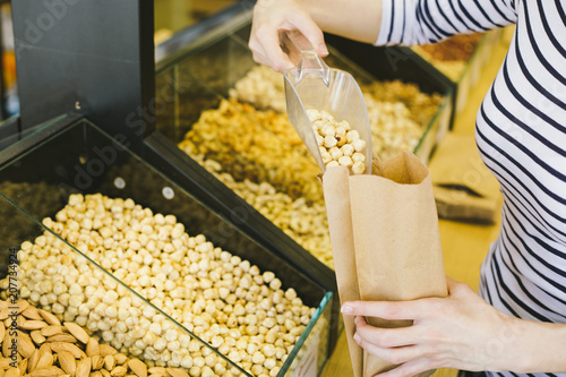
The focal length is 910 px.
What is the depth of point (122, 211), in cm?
110.3
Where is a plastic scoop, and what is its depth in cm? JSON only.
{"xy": [322, 95], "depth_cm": 95.0}
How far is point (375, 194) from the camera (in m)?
0.796
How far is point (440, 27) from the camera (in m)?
1.058
